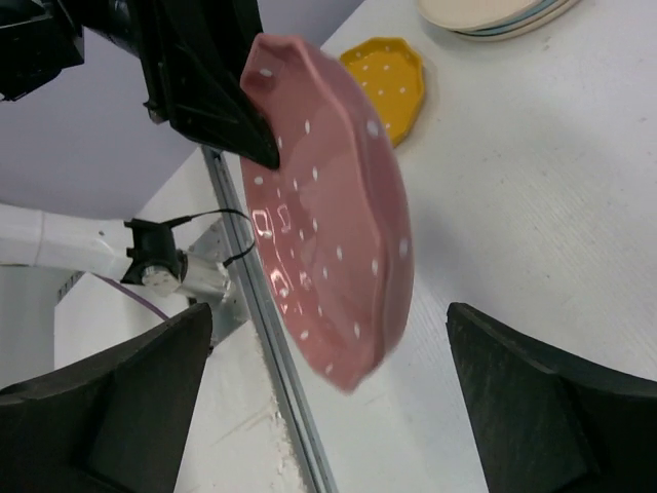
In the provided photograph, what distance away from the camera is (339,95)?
7.08 inches

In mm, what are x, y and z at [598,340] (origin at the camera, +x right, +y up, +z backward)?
(224, -77, -338)

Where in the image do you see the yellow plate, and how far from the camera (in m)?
(385, 87), 0.540 m

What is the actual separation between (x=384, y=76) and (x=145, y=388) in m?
0.535

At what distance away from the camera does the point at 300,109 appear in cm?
21.8

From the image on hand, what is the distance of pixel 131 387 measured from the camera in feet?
0.298

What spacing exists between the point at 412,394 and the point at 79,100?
0.673 metres

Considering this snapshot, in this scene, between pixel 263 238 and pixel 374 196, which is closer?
pixel 374 196

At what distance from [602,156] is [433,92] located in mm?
212

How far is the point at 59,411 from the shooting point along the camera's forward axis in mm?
67

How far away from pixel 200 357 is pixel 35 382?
59mm

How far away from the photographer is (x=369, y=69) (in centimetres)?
56.7

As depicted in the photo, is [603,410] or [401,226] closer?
[603,410]

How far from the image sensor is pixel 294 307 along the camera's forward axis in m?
0.288

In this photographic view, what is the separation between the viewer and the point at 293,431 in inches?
19.28

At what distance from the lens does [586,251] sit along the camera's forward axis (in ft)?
1.182

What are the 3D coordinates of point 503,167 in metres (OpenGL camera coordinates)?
(0.180, 0.086, -0.427)

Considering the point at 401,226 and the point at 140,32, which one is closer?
the point at 401,226

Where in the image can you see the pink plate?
[329,236]
